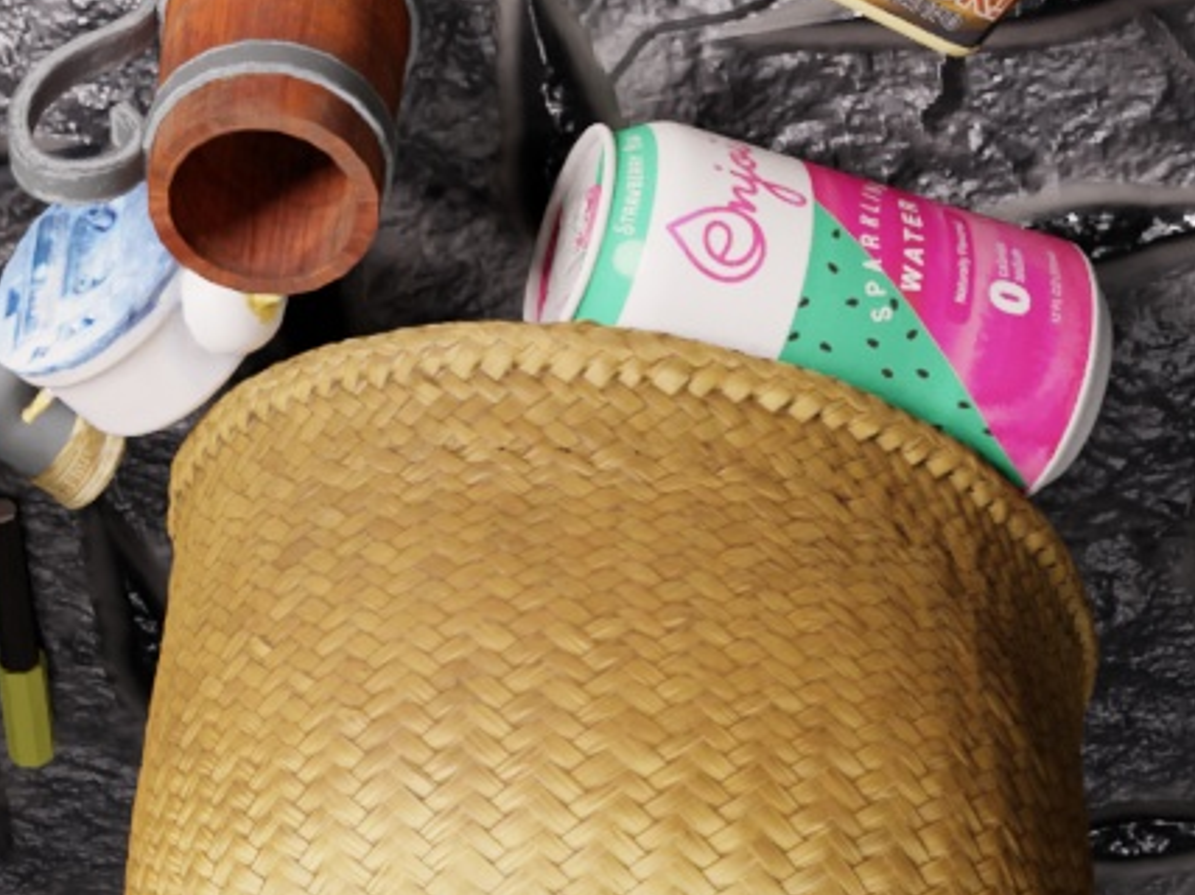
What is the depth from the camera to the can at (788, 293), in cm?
80.3
